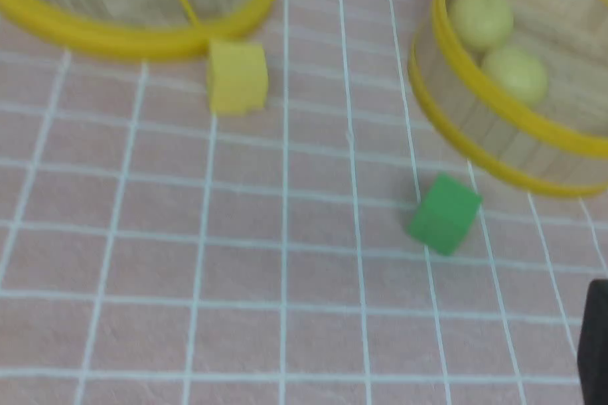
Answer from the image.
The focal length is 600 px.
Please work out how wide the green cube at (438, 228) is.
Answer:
35 millimeters.
